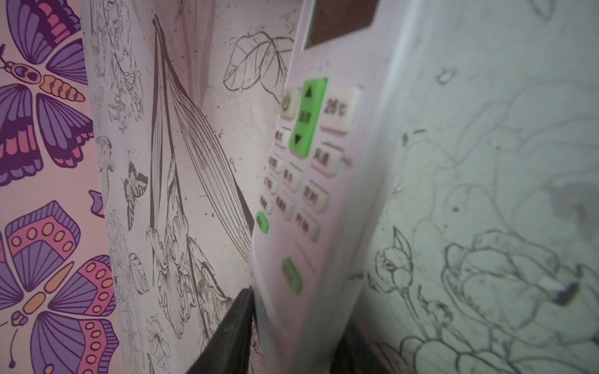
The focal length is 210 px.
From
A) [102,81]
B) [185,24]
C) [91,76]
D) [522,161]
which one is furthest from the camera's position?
[91,76]

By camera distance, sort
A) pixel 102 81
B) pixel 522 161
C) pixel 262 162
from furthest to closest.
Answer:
pixel 102 81 > pixel 262 162 > pixel 522 161

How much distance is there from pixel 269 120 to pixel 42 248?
17.00 inches

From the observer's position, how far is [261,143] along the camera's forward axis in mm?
118

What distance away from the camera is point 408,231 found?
0.247ft

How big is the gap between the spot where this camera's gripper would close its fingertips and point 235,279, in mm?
57

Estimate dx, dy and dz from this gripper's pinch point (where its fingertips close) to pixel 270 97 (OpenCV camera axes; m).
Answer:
(-0.008, -0.093, 0.018)

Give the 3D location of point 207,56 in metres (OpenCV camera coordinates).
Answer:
(-0.055, -0.081, 0.145)

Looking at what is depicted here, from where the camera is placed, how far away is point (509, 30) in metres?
0.06

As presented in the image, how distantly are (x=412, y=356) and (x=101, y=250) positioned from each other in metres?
0.47

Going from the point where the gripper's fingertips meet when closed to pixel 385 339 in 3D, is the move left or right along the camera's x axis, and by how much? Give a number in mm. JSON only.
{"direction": "right", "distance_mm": 39}

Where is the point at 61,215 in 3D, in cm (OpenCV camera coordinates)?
(-36.5, 5.0, 33.9)

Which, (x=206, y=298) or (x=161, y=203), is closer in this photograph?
(x=206, y=298)

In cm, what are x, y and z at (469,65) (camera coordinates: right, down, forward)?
(5.5, -3.3, 6.3)

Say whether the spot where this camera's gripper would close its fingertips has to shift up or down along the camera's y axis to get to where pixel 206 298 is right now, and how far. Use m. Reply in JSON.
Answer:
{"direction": "down", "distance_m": 0.033}

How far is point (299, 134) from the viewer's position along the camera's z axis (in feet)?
0.23

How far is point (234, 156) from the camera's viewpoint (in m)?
0.13

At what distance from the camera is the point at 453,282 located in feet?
0.22

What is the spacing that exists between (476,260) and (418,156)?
34mm

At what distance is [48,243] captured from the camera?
0.32 metres

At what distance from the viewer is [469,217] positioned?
6.5 centimetres

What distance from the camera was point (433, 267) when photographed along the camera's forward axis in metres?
0.07

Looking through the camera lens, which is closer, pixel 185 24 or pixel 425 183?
pixel 425 183

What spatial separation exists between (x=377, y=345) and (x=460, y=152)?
0.245 feet

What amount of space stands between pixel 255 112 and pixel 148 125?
6.13 inches

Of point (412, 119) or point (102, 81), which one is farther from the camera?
point (102, 81)
